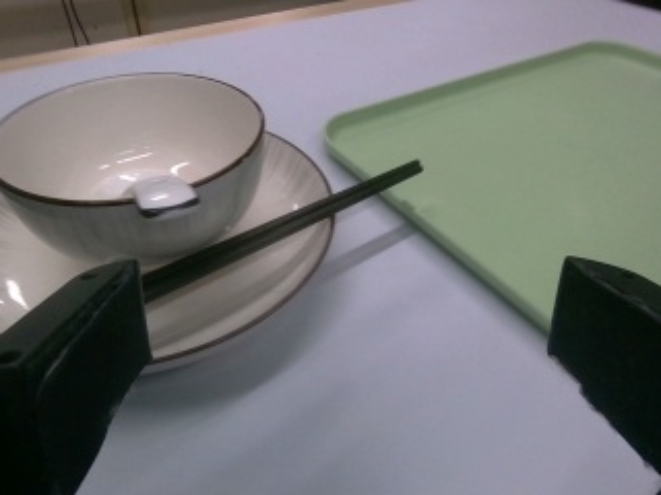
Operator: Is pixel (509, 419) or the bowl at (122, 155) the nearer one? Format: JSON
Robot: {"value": "pixel (509, 419)"}
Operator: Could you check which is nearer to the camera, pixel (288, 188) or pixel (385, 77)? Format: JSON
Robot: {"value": "pixel (288, 188)"}
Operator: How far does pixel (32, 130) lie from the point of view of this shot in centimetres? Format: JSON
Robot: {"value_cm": 19.8}
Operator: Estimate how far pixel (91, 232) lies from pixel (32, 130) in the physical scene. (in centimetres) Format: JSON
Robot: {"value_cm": 8.3}
